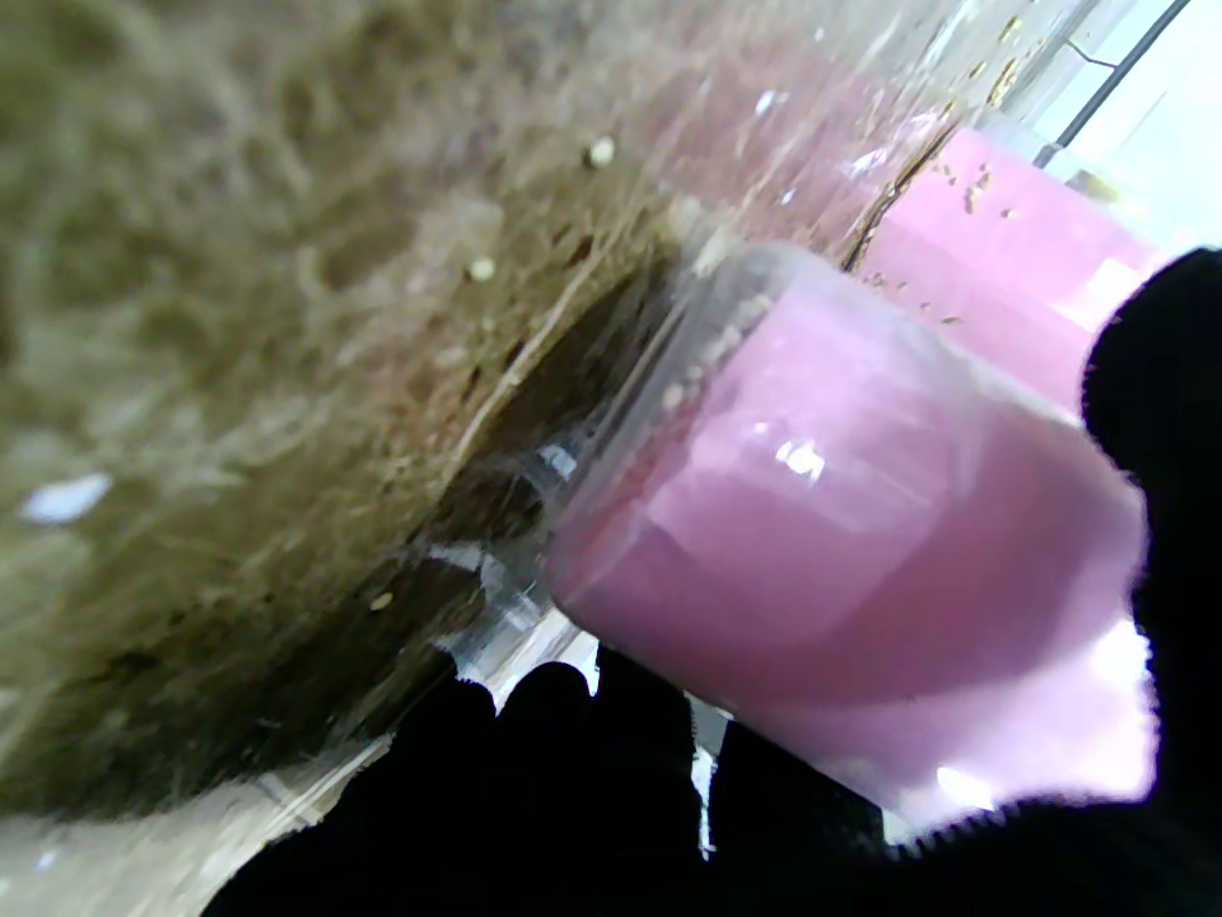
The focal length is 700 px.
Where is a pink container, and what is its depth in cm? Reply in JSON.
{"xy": [848, 536], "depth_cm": 7.7}
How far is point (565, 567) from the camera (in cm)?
8.4
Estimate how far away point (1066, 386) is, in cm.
20.2
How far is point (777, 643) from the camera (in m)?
0.081
